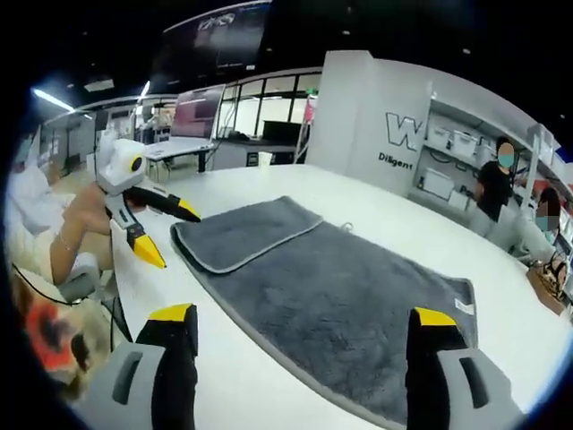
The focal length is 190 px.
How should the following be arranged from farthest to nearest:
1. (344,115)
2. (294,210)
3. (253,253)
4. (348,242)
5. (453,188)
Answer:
(344,115), (453,188), (294,210), (348,242), (253,253)

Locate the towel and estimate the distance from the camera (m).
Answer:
(358, 296), 0.256 m

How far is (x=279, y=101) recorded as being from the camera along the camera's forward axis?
3.675 meters

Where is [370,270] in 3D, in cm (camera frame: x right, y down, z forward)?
(13.3, 8.5, 31.9)

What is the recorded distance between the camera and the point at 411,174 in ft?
7.283

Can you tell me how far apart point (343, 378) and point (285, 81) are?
4719 millimetres

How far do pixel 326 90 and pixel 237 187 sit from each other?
2732 mm

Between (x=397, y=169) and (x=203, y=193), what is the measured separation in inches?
101.08

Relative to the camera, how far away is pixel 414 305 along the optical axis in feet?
0.791

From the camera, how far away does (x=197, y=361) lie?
133 millimetres

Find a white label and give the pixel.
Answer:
[464, 306]

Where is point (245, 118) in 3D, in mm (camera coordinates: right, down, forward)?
(-1357, -2764, 4351)

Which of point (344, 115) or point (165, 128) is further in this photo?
point (165, 128)

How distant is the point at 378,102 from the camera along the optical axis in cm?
215.1

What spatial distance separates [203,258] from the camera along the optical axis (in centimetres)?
25.6

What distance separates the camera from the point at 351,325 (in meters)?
0.207

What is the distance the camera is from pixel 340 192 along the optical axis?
30.96 inches

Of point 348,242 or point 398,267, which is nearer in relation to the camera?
point 398,267

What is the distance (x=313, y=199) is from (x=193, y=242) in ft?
1.413
